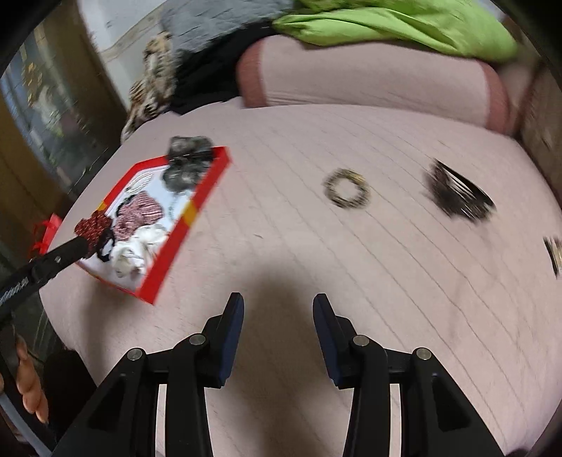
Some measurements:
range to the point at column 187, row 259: 240 mm.
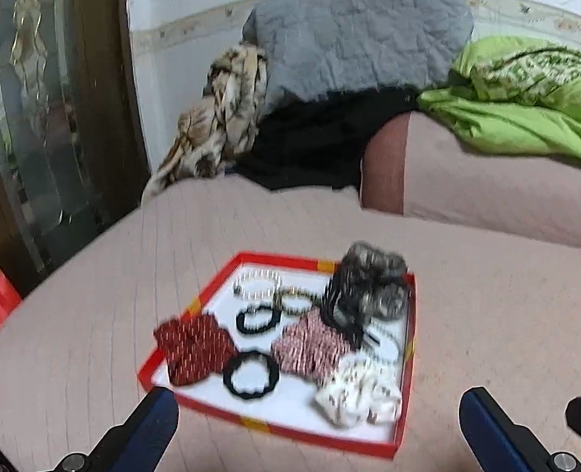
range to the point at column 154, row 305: 455 mm.
